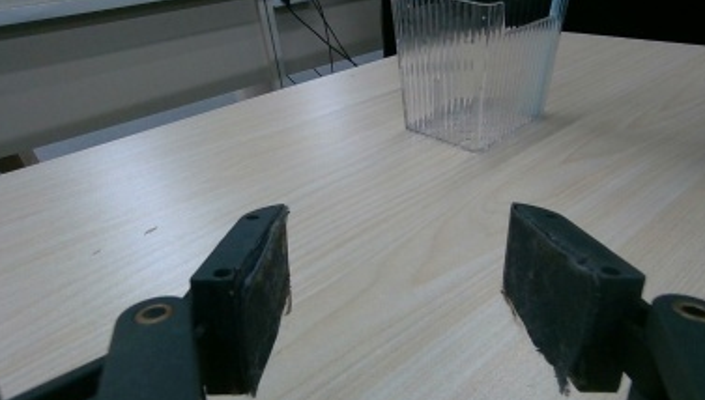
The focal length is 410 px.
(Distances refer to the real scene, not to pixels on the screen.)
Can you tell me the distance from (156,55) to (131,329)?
1.42m

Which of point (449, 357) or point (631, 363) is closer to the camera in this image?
point (631, 363)

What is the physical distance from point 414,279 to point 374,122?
0.678 feet

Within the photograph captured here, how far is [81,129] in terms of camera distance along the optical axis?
4.078ft

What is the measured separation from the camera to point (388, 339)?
0.578ft

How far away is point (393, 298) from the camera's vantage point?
19.6 centimetres

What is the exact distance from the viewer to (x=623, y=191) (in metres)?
0.25

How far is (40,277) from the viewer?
0.781 feet

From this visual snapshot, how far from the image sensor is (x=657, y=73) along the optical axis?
41.0 cm

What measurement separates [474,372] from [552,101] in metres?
0.31

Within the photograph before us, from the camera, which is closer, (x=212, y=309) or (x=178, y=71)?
(x=212, y=309)

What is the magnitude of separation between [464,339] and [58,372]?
0.18 metres

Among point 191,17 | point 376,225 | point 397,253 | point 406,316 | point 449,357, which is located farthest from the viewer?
point 191,17

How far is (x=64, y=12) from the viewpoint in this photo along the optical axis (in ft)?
3.59

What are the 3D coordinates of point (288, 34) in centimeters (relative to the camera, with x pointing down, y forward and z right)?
(-60.1, 148.6, -22.9)

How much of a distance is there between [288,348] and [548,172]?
20.7 cm

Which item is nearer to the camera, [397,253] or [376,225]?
[397,253]

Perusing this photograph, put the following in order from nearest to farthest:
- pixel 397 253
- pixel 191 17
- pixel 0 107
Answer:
pixel 397 253 < pixel 0 107 < pixel 191 17

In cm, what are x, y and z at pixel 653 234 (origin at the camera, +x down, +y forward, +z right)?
(1.9, 21.1, 16.2)

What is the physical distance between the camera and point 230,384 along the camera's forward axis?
74mm

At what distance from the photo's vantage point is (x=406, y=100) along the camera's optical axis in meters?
0.33

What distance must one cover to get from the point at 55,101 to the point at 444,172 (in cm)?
129.9

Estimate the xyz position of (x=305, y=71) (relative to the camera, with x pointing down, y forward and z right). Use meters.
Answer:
(-0.529, 1.692, -0.191)
